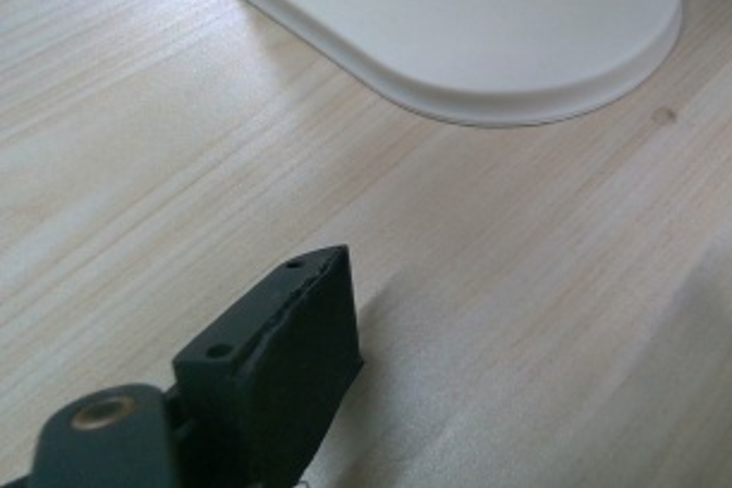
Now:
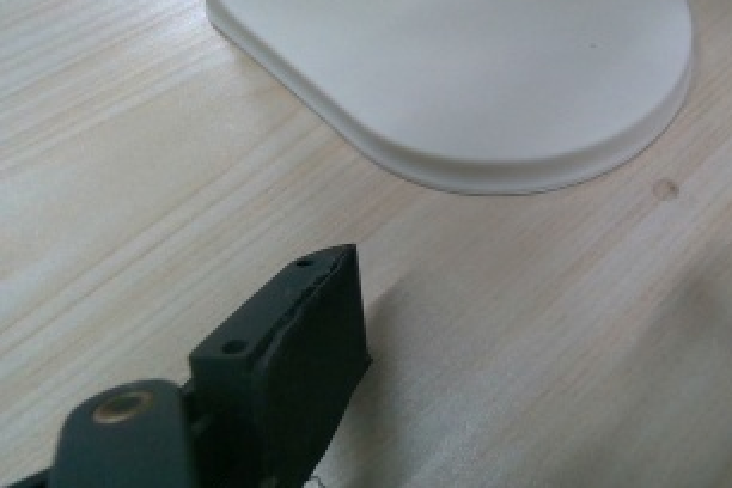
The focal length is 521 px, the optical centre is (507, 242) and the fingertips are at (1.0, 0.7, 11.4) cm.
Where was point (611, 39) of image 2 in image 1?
out of view
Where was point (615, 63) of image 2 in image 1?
[614, 4]
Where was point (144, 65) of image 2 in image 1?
[154, 30]
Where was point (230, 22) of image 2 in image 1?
out of view
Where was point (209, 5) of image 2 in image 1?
out of view
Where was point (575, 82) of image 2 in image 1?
[577, 21]
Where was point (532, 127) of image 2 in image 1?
[541, 62]
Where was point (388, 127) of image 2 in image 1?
[408, 67]
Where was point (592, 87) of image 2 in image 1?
[593, 25]
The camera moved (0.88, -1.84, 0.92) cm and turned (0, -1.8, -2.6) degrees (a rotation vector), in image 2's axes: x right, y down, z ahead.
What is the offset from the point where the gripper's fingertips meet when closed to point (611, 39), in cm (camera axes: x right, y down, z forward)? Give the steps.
Match in image 1: out of view, so can't triangulate
Estimated depth: about 14.2 cm
Right of the camera = (x - centre x) * depth / focal length = (611 - 507) * 14.2 / 521 = 2.8 cm
Down from the camera = (y - centre y) * depth / focal length = (39 - 242) * 14.2 / 521 = -5.5 cm
Offset = (right, down, depth) - fingertips = (2.8, -5.5, 14.2) - (1.0, 0.7, 11.4) = (1.8, -6.2, 2.8) cm
Between the fingers? no
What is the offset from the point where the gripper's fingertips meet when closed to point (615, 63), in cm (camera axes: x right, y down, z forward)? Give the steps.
Match in image 1: (614, 4)
Lens distortion: small
Without the rotation = (614, 4) rotated by (0, 1.8, 2.6) degrees = (642, 8)
Parallax in y = 8 - 63 = -55 px
Pixels from centre = 8 - 242 = -234 px
Depth = (focal length * move down - pixels from centre * move ahead) / parallax = (521 * (-1.84) - (-234) * 0.92) / (-55) = (-958.64 - (-215.28)) / (-55) = -743.36 / (-55) = 13.5 cm
Right of the camera = (x - centre x) * depth / focal length = (615 - 507) * 13.5 / 521 = 2.8 cm
Down from the camera = (y - centre y) * depth / focal length = (63 - 242) * 13.5 / 521 = -4.6 cm
Offset = (right, down, depth) - fingertips = (2.8, -4.6, 13.5) - (1.0, 0.7, 11.4) = (1.8, -5.3, 2.1) cm
Between the fingers? no
